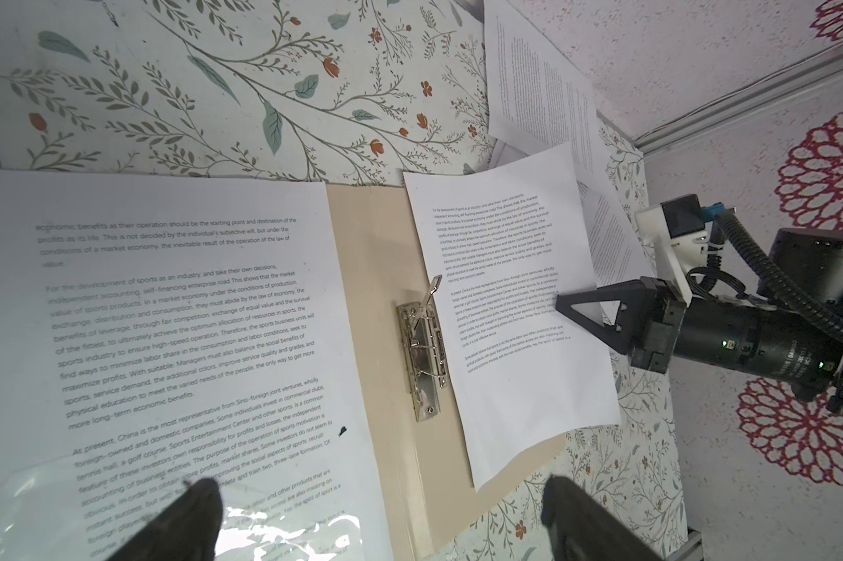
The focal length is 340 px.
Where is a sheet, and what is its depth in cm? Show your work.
Pixel: (500, 220)
Endpoints: (488, 170), (549, 437)
Span in pixels = sqrt((549 - 488)^2 + (437 - 170)^2) = 274 px
Real span: about 31.3 cm
Distance from the camera = focal length * real span / span in pixels = 340 * 31.3 / 274 = 38.8 cm
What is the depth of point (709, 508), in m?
0.637
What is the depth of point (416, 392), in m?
0.309
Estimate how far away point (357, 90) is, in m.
0.320
